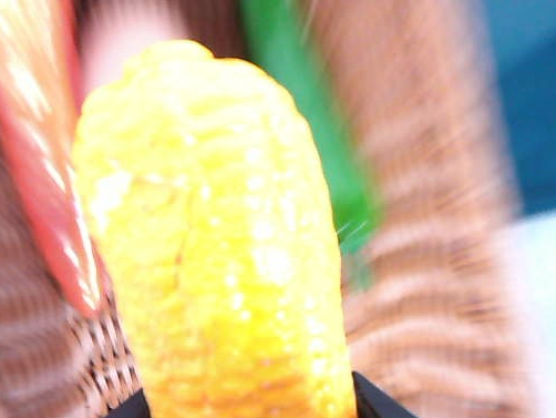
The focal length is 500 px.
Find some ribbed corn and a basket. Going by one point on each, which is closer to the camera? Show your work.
Ribbed corn: at (219, 299), depth ≈ 7.9 cm
Basket: at (429, 277), depth ≈ 20.6 cm
Depths: 7.9 < 20.6
Answer: ribbed corn
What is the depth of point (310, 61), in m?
0.196
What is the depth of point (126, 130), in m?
0.081
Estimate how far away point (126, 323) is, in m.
0.089
